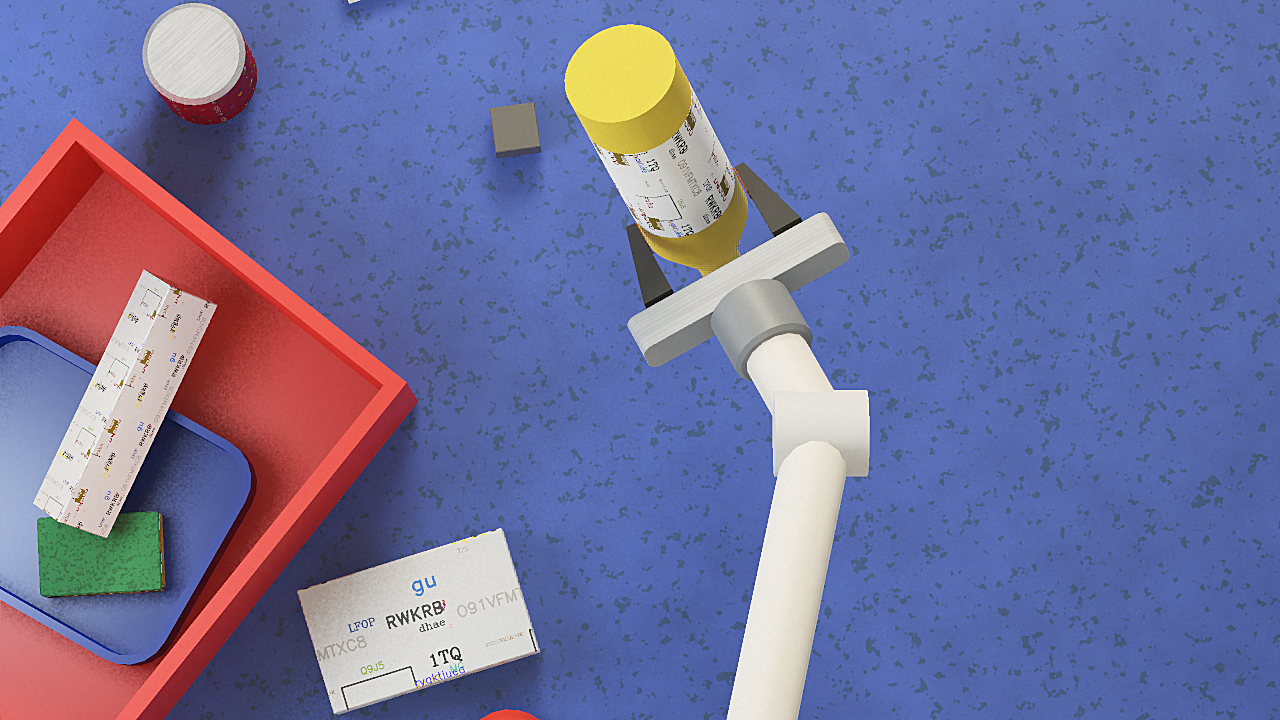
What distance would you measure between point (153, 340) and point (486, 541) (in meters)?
0.280

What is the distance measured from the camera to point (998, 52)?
3.284 metres

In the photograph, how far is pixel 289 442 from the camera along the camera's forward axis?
3254mm

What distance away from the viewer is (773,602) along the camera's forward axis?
111.08 inches

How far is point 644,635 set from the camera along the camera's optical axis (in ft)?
10.646

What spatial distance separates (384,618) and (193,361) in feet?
0.807

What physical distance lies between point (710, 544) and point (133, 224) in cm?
48.7

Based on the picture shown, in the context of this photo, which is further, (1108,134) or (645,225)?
(1108,134)

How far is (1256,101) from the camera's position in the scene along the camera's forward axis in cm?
328.1

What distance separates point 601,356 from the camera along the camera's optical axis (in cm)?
326.3

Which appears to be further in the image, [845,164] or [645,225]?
[845,164]

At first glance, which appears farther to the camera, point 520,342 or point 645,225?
point 520,342

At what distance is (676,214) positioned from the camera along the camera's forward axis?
299.1 cm

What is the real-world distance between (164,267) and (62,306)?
80 mm

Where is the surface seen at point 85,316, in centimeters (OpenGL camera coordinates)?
(-40.9, 3.2, -326.2)

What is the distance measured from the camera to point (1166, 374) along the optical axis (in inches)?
128.46

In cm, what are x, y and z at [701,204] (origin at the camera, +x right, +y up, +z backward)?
(4.2, 10.5, -299.2)
